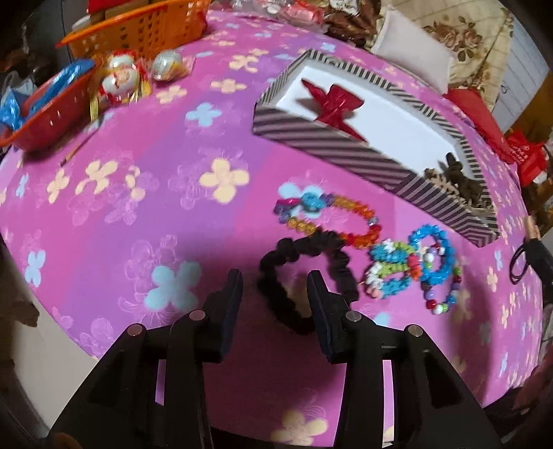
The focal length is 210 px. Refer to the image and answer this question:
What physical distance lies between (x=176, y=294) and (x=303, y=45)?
0.54 m

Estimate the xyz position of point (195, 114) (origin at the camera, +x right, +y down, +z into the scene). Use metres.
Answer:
(-0.082, -0.117, 0.191)

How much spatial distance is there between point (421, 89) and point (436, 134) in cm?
27.7

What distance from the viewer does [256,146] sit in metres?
0.18

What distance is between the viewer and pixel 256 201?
157 mm

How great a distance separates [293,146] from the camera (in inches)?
7.29

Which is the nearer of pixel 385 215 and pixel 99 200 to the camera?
pixel 99 200

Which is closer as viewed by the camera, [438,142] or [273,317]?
[273,317]

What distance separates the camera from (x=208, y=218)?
0.476 feet

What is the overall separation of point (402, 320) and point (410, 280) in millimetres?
33

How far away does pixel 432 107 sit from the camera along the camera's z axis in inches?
14.38

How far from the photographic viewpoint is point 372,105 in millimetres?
260

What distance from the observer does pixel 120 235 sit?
127mm

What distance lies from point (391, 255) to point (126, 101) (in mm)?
331

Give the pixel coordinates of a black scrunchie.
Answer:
(304, 269)

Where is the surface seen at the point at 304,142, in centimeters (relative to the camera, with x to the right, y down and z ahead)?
(2.7, -7.3, 17.7)

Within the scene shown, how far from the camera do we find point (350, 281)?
0.14 m

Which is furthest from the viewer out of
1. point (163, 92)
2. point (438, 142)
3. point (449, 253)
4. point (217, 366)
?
point (438, 142)
